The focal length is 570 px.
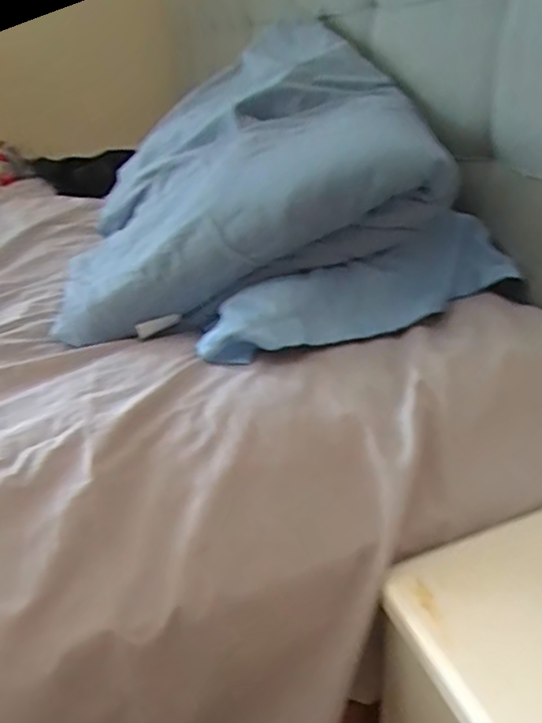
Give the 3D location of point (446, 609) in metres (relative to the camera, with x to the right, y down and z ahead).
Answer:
(0.133, 0.188, 0.433)

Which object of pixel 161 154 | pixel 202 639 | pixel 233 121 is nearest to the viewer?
pixel 202 639

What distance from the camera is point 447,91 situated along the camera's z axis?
0.711 metres

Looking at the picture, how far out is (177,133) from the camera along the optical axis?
89.1 centimetres

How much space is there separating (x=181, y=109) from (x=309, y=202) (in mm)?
425

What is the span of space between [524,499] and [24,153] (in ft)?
5.605

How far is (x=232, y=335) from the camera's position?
0.596m

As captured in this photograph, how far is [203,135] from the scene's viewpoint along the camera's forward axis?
2.805 feet

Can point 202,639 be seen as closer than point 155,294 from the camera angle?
Yes

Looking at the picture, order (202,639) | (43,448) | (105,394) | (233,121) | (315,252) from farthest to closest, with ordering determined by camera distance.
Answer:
1. (233,121)
2. (315,252)
3. (105,394)
4. (43,448)
5. (202,639)

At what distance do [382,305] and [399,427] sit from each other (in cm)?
18.6

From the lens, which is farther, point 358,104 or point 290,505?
point 358,104

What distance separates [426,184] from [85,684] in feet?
1.818

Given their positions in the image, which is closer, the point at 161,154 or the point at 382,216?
the point at 382,216

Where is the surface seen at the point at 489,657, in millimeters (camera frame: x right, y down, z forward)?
(152, 206, 398)

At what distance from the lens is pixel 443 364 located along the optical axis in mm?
547

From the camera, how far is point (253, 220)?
636 millimetres

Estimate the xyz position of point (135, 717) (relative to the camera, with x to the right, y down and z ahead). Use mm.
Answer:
(-105, 274, 440)

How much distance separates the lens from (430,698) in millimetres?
471

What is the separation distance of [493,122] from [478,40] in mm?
91

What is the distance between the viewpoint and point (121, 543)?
1.476 feet

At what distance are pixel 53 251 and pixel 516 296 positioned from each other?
792 millimetres

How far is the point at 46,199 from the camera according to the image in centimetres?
137.4
